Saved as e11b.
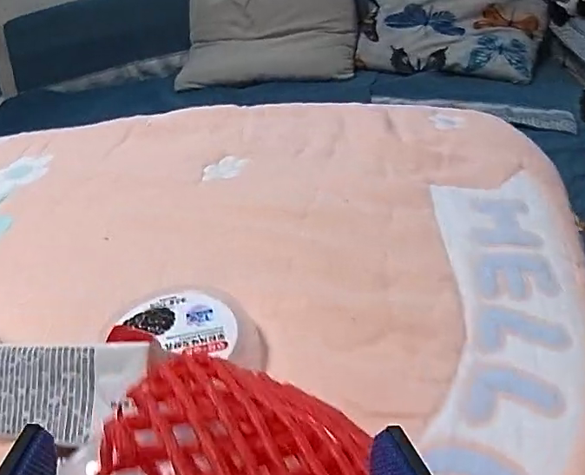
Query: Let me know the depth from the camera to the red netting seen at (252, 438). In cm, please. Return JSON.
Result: {"answer_cm": 13.8}
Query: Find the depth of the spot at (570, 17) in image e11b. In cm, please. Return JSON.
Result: {"answer_cm": 146.5}
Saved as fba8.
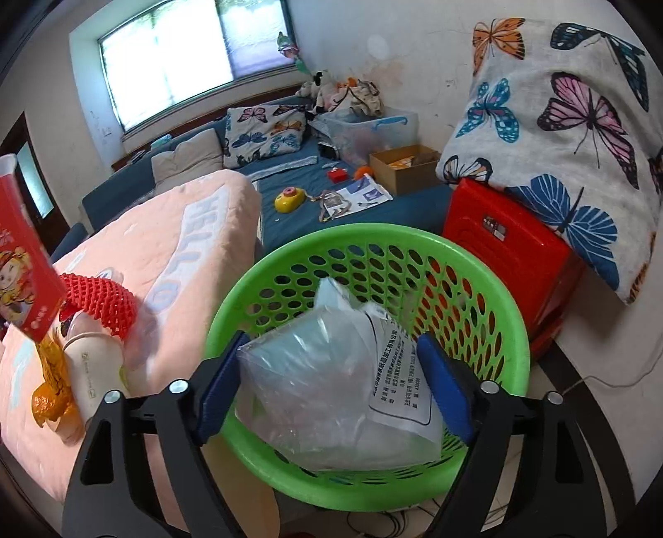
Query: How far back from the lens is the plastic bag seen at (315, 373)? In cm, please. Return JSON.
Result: {"answer_cm": 9.4}
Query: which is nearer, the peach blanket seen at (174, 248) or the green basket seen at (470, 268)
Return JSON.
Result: {"answer": "green basket"}
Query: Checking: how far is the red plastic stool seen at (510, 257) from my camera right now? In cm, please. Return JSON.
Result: {"answer_cm": 35.9}
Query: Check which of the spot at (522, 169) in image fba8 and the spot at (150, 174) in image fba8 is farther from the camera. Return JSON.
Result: {"answer": "spot at (150, 174) in image fba8"}
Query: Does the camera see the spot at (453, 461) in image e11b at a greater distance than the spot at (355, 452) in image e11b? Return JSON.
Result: {"answer": true}
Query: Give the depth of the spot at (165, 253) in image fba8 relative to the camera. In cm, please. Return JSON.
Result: {"answer_cm": 32.4}
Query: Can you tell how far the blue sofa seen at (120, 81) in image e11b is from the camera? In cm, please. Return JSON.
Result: {"answer_cm": 199.0}
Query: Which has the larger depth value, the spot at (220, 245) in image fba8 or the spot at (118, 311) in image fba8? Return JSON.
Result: {"answer": "spot at (220, 245) in image fba8"}
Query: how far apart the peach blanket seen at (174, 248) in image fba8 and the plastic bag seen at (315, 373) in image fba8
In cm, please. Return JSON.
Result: {"answer_cm": 33.4}
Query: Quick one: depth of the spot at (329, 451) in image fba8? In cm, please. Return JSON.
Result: {"answer_cm": 8.6}
